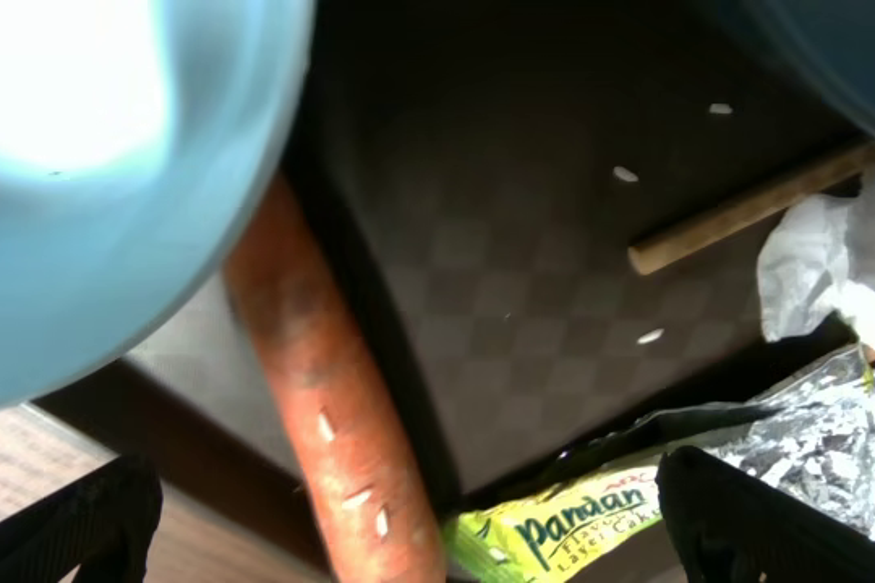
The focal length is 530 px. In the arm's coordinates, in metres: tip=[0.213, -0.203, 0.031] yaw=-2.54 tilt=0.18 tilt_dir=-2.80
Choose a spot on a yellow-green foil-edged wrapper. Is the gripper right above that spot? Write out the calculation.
Yellow-green foil-edged wrapper: at (527, 541)
Spot straight below the gripper: (384, 382)
Offset right in the image ≈ 0.044 m
Offset up in the image ≈ -0.069 m
Image right, in the arm's axes = (cos(yaw), sin(yaw)) = (cos(-2.54), sin(-2.54)) = (-0.824, -0.566)
Image up, in the arm's axes = (-sin(yaw), cos(yaw)) = (0.566, -0.824)
Move = offset right · image right + offset up · image up = 0.044 · (-0.824, -0.566) + (-0.069) · (0.566, -0.824) = (-0.075, 0.032) m
New position = tip + move = (0.213, -0.203) + (-0.075, 0.032) = (0.138, -0.171) m
Distance to move = √((-0.075)² + 0.032²) = 0.082 m
Lined up (within 0.02 m)? 0.082 ≥ 0.02, so no
